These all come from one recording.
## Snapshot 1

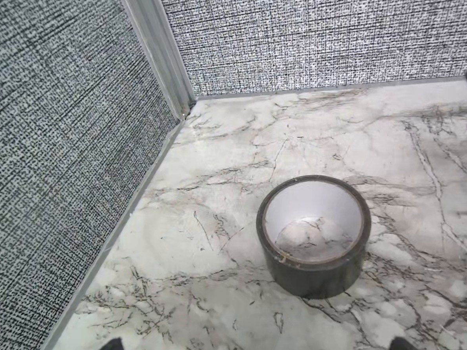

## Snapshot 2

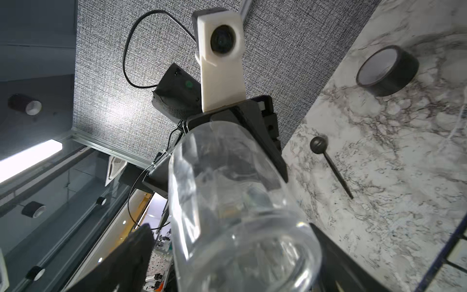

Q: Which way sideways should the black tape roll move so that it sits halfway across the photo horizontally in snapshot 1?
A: left
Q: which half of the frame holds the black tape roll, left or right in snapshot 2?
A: right
